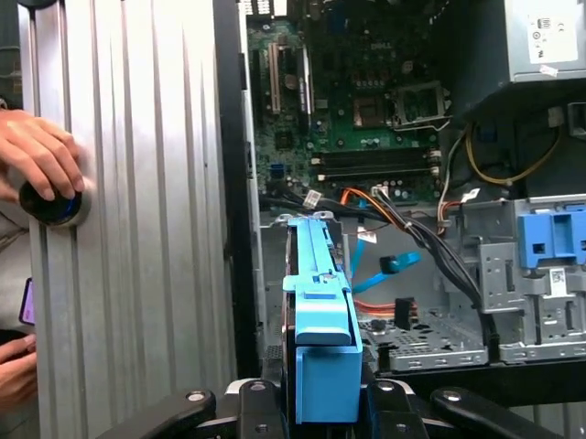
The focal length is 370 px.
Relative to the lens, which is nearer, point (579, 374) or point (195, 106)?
point (579, 374)

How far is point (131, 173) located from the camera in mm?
475

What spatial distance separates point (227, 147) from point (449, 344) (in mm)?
283

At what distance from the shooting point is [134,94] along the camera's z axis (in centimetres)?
47.7

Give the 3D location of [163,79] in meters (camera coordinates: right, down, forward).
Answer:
(-0.168, -0.192, 0.478)

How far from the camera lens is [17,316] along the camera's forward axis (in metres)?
0.63

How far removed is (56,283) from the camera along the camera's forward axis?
0.47m

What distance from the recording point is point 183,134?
477 mm

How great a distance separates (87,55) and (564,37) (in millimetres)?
541

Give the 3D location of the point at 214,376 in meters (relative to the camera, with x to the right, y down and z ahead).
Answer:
(-0.099, 0.200, 0.473)

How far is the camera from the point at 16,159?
40.4 centimetres

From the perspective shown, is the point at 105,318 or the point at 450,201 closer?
the point at 450,201

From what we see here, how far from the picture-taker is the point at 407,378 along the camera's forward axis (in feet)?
0.98

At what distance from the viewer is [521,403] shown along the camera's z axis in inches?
11.96

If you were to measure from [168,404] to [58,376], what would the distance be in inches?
18.92

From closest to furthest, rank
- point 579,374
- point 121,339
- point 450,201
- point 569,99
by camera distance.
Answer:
point 579,374, point 569,99, point 450,201, point 121,339

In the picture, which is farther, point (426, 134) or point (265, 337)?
point (426, 134)

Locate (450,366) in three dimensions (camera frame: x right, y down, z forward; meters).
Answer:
(0.135, 0.121, 0.305)

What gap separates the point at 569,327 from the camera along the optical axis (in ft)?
1.03

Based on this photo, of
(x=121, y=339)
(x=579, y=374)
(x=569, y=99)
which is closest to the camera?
(x=579, y=374)

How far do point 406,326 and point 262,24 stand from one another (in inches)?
15.68

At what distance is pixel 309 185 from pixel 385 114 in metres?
0.13

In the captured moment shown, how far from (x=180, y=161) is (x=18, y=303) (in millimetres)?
434
